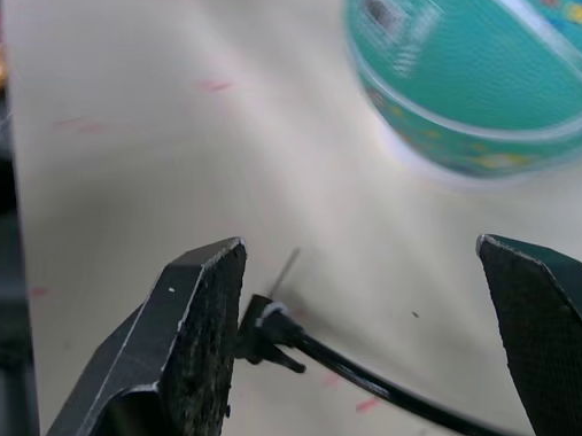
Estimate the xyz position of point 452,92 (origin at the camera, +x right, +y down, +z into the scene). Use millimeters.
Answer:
(71, -55, 193)

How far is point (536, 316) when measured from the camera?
0.07 m

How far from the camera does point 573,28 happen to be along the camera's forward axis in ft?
0.55

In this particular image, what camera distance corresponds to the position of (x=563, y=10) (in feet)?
0.55

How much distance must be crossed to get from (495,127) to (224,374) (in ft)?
0.54

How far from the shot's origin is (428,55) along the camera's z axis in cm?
19.3

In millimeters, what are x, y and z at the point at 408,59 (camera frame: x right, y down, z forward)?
(53, -72, 200)

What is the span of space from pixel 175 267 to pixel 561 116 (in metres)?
0.18

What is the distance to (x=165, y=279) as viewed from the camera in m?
0.07

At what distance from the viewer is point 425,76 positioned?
0.20 metres

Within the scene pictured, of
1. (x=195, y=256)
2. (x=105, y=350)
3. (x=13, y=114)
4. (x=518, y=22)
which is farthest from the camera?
(x=13, y=114)

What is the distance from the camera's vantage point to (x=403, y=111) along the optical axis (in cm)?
21.1

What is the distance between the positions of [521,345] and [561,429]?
0.053 feet

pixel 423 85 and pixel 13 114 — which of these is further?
pixel 13 114

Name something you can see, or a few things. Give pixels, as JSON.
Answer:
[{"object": "needle", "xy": [282, 274]}]

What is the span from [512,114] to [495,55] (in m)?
0.03

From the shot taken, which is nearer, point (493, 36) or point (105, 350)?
point (105, 350)

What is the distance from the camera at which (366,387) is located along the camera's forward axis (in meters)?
0.19
